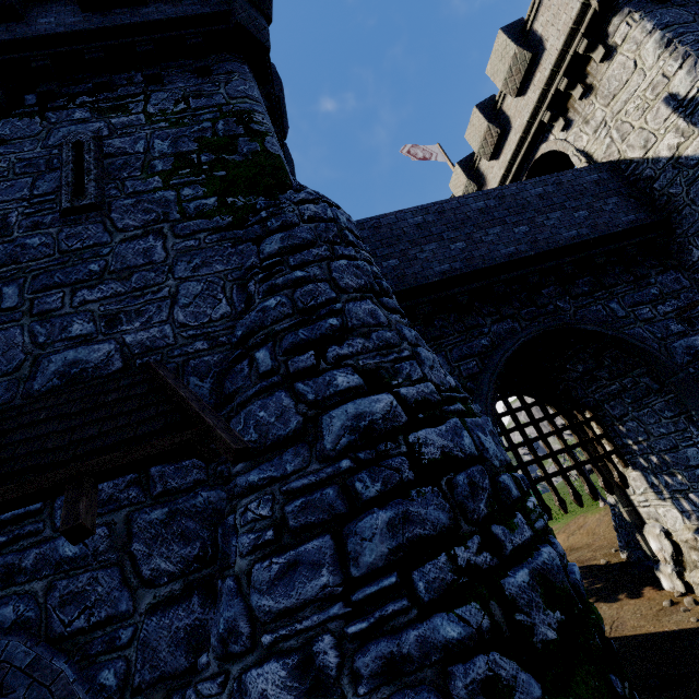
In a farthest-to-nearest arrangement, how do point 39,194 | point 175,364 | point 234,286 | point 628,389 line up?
point 628,389
point 39,194
point 234,286
point 175,364

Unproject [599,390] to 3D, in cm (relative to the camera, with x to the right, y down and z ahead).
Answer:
(721, 118, 1010)

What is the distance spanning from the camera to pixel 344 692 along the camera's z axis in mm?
2613

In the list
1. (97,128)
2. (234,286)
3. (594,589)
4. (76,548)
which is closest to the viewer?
(76,548)

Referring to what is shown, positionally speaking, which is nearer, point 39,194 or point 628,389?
point 39,194

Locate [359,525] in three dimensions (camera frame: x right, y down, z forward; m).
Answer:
(0.09, 1.55, 3.07)

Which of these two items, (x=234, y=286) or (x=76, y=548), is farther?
(x=234, y=286)

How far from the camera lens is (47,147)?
6344 mm

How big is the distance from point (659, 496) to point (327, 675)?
36.3ft

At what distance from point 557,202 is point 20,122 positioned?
41.1 feet

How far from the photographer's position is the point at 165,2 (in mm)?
7758

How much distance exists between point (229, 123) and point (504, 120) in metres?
11.9

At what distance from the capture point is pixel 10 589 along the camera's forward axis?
348 centimetres

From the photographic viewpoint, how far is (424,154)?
19.7 metres

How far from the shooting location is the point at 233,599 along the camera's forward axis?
305 centimetres

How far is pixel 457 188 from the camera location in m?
17.2

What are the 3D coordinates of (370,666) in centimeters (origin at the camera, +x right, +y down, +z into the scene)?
(16, 240, 265)

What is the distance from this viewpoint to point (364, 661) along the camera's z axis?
2.66 metres

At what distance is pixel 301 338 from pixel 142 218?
365cm

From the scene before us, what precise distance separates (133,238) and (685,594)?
15018 millimetres

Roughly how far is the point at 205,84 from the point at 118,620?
904cm

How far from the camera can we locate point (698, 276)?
9336mm

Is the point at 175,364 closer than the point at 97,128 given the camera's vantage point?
Yes
